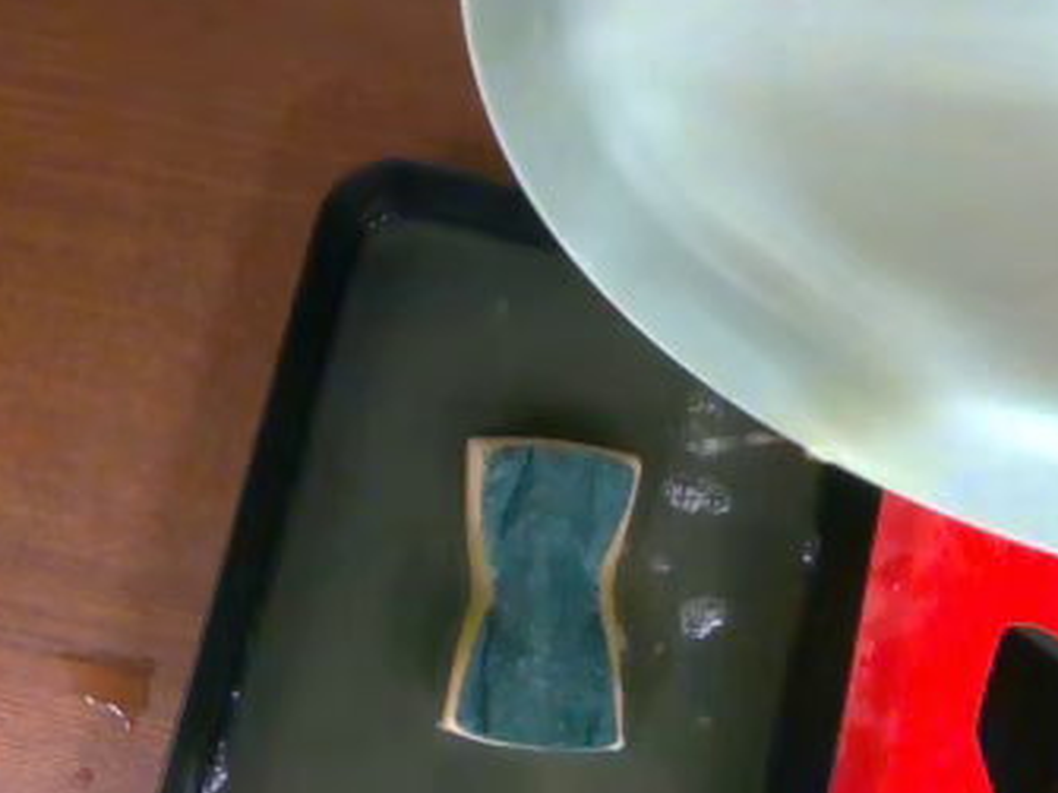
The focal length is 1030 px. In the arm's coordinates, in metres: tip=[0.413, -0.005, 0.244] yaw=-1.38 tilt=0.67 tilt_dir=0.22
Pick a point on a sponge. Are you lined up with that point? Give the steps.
Sponge: pixel (535, 684)
Going straight down, the gripper lands at: (497, 592)
Gap right in the image ≈ 0.011 m
Gap up in the image ≈ -0.027 m
Image right, in the arm's axes = (cos(yaw), sin(yaw)) = (cos(-1.38), sin(-1.38)) = (0.190, -0.982)
Image up, in the arm's axes = (-sin(yaw), cos(yaw)) = (0.982, 0.190)
Move = gap right × image right + gap up × image up = 0.011 × (0.190, -0.982) + (-0.027) × (0.982, 0.190) = (-0.024, -0.016) m
Target = tip + move = (0.413, -0.005) + (-0.024, -0.016) = (0.389, -0.021) m
Distance to move = √((-0.024)² + (-0.016)²) = 0.029 m
Lined up (within 0.02 m)? 0.029 ≥ 0.02, so no
